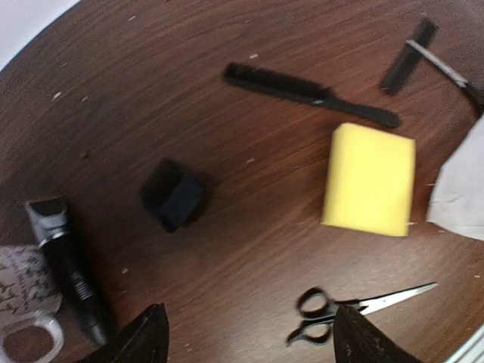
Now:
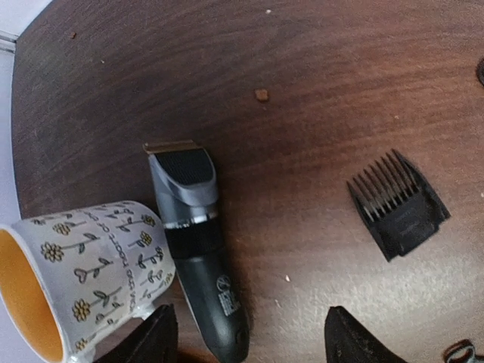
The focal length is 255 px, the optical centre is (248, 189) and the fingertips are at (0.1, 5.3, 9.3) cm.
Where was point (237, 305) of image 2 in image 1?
[91, 292]
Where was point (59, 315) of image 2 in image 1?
out of view
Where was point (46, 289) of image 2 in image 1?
out of view
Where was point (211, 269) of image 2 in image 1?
[68, 268]
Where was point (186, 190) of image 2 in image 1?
[47, 219]
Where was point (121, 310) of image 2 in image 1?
[18, 310]
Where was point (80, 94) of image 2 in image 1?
out of view
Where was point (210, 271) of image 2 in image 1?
[67, 269]
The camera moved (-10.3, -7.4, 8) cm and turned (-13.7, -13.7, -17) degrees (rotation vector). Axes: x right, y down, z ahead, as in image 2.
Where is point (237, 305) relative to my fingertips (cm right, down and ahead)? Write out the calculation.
Match in image 1: (91, 292)
Lens distortion: large, but it mostly cancels out here
With the camera's turn undone = (91, 292) rotated by (13.7, 13.7, 17) degrees = (159, 186)
Shift in y = 186 − 305 = -119 px
Pixels from centre = 186 − 189 = -3 px
Depth = (focal length × move down − pixels from centre × move ahead) ÷ shift = (255 × (-7.4) − (-3) × 8) ÷ (-119) = (-1887 − (-24)) ÷ (-119) = -1863 ÷ (-119) = 15.7 cm
Right of the camera ≈ -0.7 cm
Down from the camera ≈ 7.7 cm
From the fingertips = (right, down, depth) − fingertips = (-0.7, 7.7, 15.7) − (0.1, 5.3, 9.3) = (-0.8, 2.4, 6.4) cm
Between the fingers? no
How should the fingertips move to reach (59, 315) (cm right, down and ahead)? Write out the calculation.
Match in image 1: out of view, so can't triangulate
Depth ≈ 8.7 cm
Right of the camera ≈ -8.9 cm
Down from the camera ≈ 5.9 cm
From the fingertips = (right, down, depth) − fingertips = (-8.9, 5.9, 8.7) − (0.1, 5.3, 9.3) = (-9.0, 0.6, -0.6) cm
Between the fingers? no
